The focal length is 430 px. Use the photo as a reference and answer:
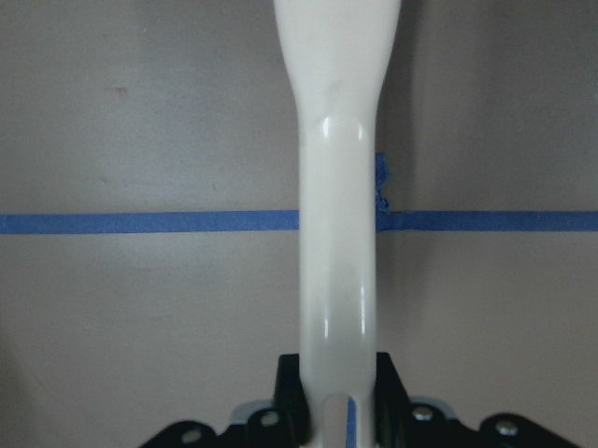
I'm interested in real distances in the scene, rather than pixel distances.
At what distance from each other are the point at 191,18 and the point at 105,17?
0.113 ft

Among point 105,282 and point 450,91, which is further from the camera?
point 105,282

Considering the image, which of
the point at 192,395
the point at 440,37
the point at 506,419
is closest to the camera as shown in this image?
the point at 506,419

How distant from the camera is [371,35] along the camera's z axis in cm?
13.0

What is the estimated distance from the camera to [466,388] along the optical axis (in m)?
0.232

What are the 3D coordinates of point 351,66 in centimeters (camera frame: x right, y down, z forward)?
(1.5, -4.7, 12.9)

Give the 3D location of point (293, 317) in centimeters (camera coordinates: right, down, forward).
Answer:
(-0.3, 4.6, 21.8)

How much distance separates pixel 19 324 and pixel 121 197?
0.090m

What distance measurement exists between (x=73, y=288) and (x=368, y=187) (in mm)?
161

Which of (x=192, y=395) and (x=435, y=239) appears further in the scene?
(x=192, y=395)

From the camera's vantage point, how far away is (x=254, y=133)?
187 mm

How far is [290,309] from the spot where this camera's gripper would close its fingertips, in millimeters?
61

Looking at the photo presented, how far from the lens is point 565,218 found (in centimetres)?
19.9

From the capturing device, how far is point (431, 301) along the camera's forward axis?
0.705 ft

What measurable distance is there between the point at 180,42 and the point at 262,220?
0.082 metres

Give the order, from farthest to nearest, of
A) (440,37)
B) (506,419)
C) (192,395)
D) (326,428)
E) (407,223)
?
(192,395)
(407,223)
(440,37)
(326,428)
(506,419)

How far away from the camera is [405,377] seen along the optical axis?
22.9 cm

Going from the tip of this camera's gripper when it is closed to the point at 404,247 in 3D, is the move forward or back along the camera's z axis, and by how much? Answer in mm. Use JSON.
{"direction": "forward", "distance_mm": 44}

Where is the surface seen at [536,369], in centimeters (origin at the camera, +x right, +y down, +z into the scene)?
(12.4, 7.6, 22.7)

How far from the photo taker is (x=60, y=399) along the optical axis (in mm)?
234

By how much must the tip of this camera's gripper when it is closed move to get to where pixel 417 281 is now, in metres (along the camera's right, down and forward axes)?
(0.045, -0.031, 0.051)

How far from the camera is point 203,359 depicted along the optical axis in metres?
0.224

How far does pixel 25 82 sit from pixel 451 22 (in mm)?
176

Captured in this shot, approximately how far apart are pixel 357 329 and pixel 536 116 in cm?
12.4

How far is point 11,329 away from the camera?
0.221 metres

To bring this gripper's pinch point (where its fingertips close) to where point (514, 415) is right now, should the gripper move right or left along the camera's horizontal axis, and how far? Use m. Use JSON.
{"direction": "right", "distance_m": 0.041}

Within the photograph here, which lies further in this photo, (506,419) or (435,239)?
(435,239)
